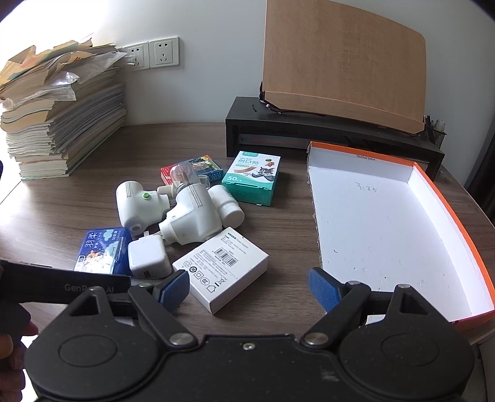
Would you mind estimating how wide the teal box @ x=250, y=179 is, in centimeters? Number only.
7.2
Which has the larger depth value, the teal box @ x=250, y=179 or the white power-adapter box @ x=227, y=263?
teal box
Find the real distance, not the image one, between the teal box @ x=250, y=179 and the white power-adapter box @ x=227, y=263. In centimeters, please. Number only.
13.9
